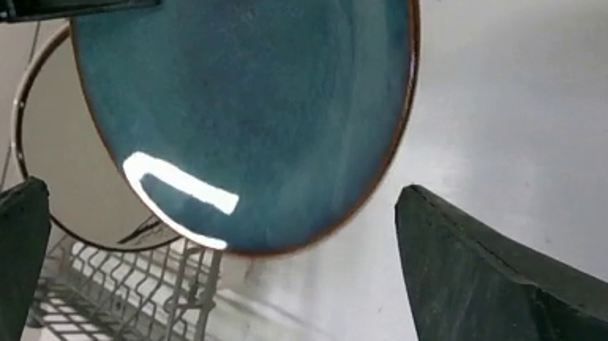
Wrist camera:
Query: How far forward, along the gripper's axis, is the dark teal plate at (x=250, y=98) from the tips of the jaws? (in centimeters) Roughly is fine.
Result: 10 cm
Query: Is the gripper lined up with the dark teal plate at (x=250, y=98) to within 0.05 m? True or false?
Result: False
